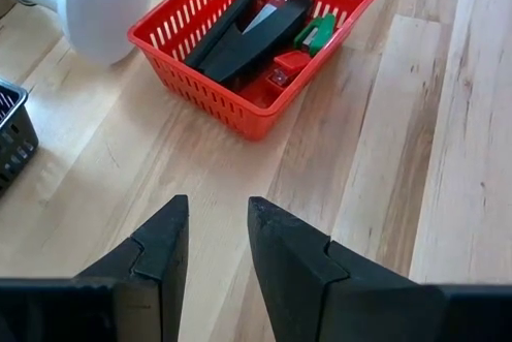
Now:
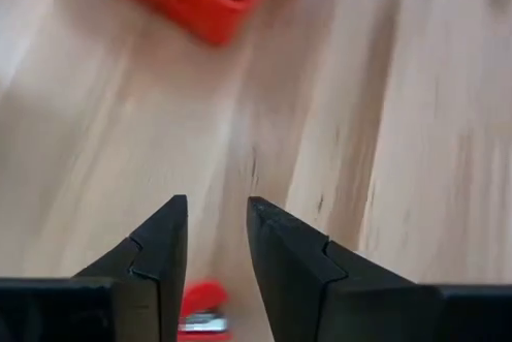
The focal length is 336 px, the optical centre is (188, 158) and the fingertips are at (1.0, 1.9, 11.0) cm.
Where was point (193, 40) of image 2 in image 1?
[232, 135]
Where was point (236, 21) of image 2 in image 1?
[266, 122]
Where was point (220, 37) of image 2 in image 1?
[253, 135]
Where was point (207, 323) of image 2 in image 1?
out of view
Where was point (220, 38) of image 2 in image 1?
[253, 136]
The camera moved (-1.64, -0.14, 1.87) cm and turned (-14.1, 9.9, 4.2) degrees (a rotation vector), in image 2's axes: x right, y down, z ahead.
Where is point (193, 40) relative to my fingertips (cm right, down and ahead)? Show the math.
In image 1: (232, 135)
Lens distortion: small
With the camera's turn undone = (232, 135) rotated by (14.1, -9.9, -4.2) degrees = (169, 48)
Disparity in x = 169 − 193 = -24 px
Pixels from centre = 169 − 188 = -19 px
Depth = (focal length × move right − pixels from centre × move ahead) / disparity = (336 × (-1.64) − (-19) × 1.87) / (-24) = (-551.04 − (-35.53)) / (-24) = -515.51 / (-24) = 21.5 cm
Right of the camera = (x − centre x) × depth / focal length = (193 − 188) × 21.5 / 336 = 0.3 cm
Down from the camera = (y − centre y) × depth / focal length = (40 − 158) × 21.5 / 336 = -7.6 cm
Offset = (right, down, depth) − fingertips = (0.3, -7.6, 21.5) − (1.0, 1.9, 11.0) = (-0.7, -9.5, 10.5) cm
If I closed now, would that point be between the fingertips? no
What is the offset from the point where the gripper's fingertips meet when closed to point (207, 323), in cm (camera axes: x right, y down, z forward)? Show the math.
In image 1: out of view, so can't triangulate
Estimated depth ≈ 17.0 cm
Right of the camera = (x − centre x) × depth / focal length = (207 − 188) × 17.0 / 336 = 1.0 cm
Down from the camera = (y − centre y) × depth / focal length = (323 − 158) × 17.0 / 336 = 8.3 cm
Offset = (right, down, depth) − fingertips = (1.0, 8.3, 17.0) − (1.0, 1.9, 11.0) = (0.0, 6.4, 6.0) cm
If I closed now, would that point be between the fingertips? no
